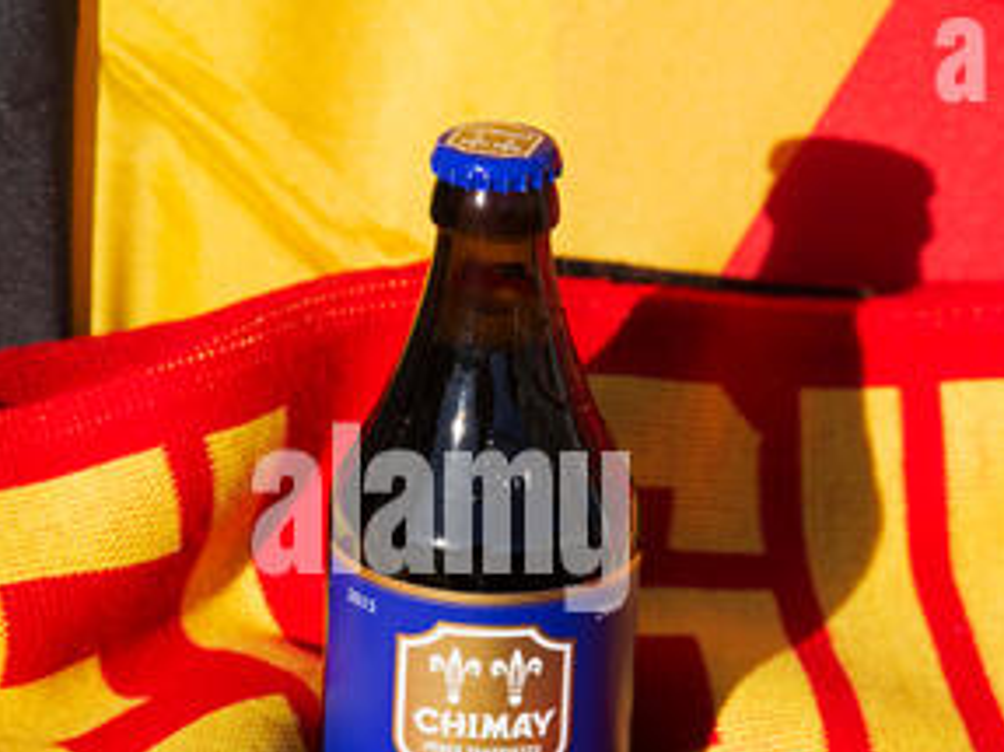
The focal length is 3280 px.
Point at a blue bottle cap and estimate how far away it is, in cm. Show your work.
Pixel: (495, 159)
Edges: (432, 155), (557, 159)
Span in pixels = √((557 − 432)² + (159 − 155)²) = 125 px
True span ≈ 2.8 cm
Distance = focal length × true span ÷ span in pixels = 3280 × 2.8 ÷ 125 = 73.5 cm
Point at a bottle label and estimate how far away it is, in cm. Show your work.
Pixel: (474, 715)
Edges: (327, 739), (627, 690)
Span in pixels = √((627 − 327)² + (739 − 690)²) = 304 px
True span ≈ 7.1 cm
Distance = focal length × true span ÷ span in pixels = 3280 × 7.1 ÷ 304 = 76.6 cm
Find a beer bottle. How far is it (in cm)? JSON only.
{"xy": [484, 550], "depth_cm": 76.4}
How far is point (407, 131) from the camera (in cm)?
89.7
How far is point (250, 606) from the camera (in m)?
0.877
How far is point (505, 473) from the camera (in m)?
0.772
